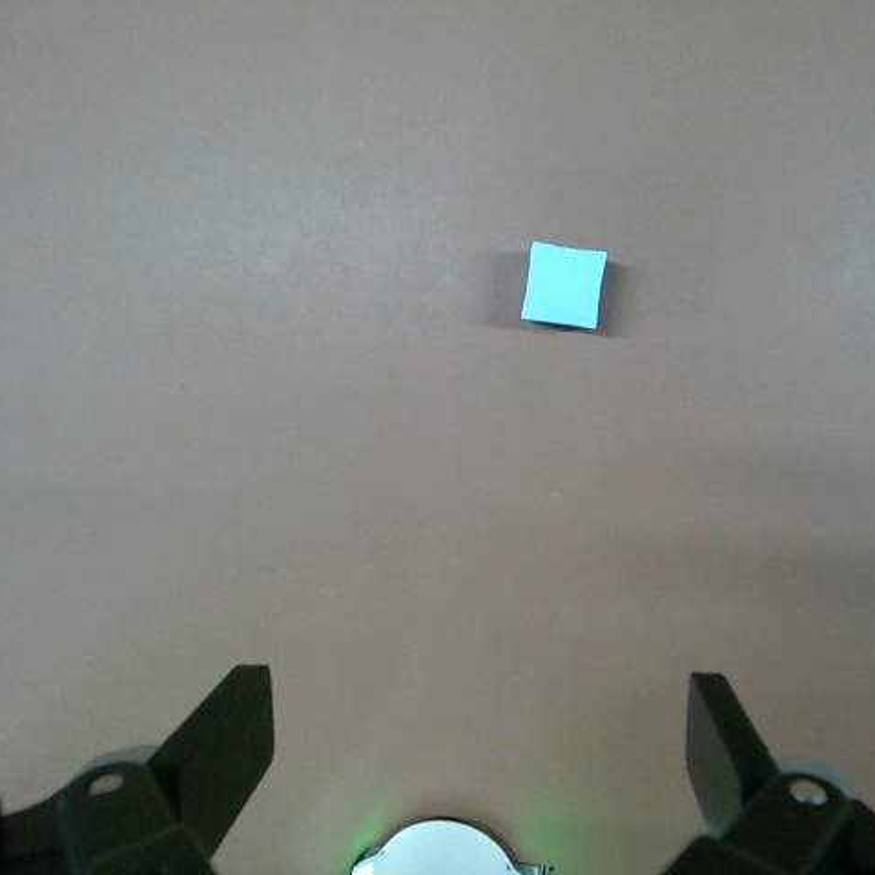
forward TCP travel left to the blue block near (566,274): 39.9 cm.
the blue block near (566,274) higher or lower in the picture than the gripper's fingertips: Higher.
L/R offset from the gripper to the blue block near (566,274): Right by 4.1 cm.
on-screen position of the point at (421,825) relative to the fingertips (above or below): Below.
